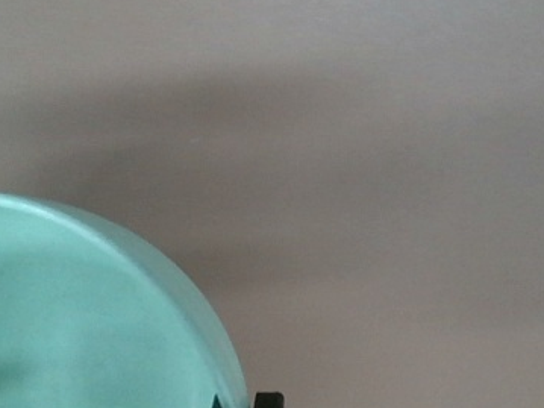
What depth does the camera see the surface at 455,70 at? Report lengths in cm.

31.7 centimetres

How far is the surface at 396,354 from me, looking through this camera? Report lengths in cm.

36.3 centimetres

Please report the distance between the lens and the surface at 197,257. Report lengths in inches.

13.8 inches

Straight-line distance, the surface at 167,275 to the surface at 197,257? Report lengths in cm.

19.4 centimetres

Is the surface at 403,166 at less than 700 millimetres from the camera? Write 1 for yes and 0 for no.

1

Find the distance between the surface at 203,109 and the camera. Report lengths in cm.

32.8 centimetres

